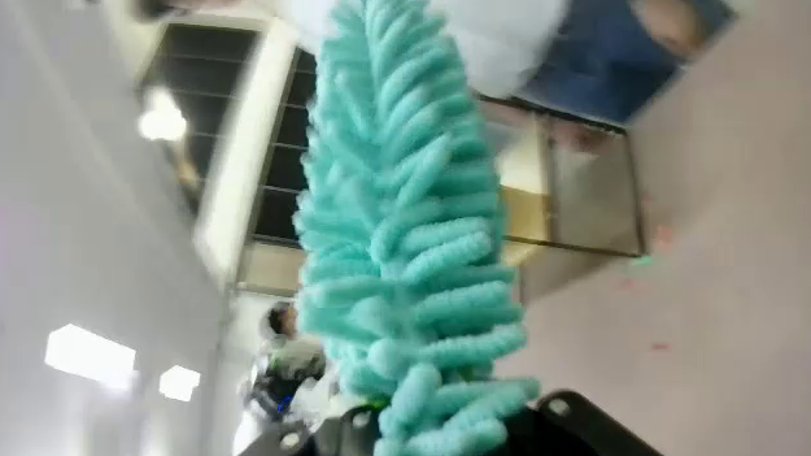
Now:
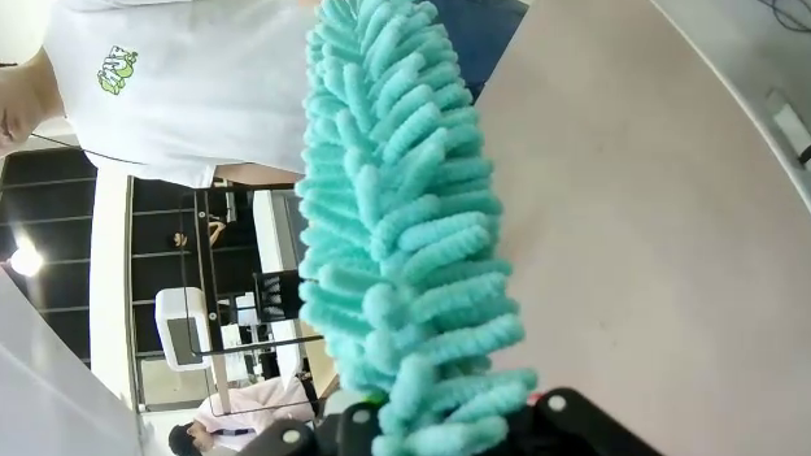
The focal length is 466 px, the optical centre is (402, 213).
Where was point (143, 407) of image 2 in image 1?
[243, 285]
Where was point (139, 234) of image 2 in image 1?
[286, 125]
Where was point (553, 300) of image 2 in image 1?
[705, 268]
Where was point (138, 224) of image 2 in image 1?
[288, 115]
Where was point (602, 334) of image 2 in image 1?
[739, 306]
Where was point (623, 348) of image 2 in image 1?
[752, 323]
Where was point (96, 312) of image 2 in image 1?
[223, 188]
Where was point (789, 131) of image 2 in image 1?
out of view
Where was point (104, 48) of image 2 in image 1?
out of view
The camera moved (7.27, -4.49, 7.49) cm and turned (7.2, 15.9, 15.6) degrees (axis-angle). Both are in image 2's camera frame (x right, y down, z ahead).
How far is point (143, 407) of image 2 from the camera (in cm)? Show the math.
Same point in image 1: (243, 285)
Lens distortion: too large to triangulate
Depth by eye ≈ 493.4 cm
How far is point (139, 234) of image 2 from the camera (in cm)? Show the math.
Same point in image 1: (286, 125)
Lens distortion: too large to triangulate
Depth by eye ≈ 548.3 cm
